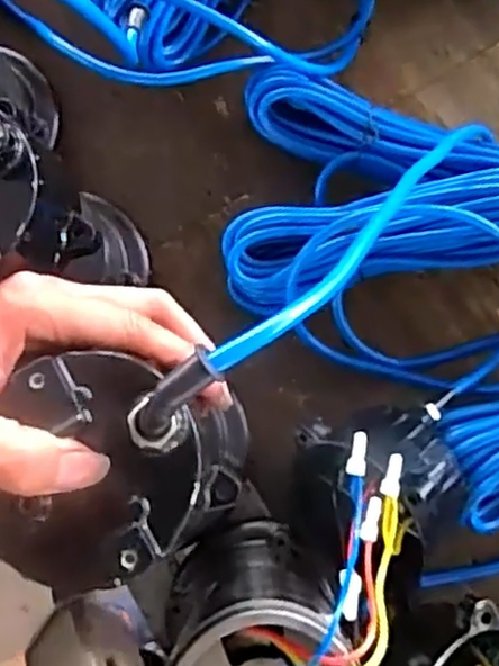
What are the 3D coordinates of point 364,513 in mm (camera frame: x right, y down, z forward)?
(60, 89, 400)

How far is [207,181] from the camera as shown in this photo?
554 mm

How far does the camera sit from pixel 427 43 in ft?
1.851

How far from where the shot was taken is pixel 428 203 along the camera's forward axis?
462mm

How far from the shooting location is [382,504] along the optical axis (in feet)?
1.310

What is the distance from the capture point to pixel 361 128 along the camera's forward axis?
49.7cm

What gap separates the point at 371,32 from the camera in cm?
55.7

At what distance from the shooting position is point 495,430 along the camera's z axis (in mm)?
479

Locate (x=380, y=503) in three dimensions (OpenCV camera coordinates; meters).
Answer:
(0.068, 0.085, 0.400)

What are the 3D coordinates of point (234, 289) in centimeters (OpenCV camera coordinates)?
(-1.0, -3.2, 52.5)

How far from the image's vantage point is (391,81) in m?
0.560

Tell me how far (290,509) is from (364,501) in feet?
0.371

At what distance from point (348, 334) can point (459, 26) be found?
0.268m

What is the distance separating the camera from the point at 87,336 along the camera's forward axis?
1.006ft
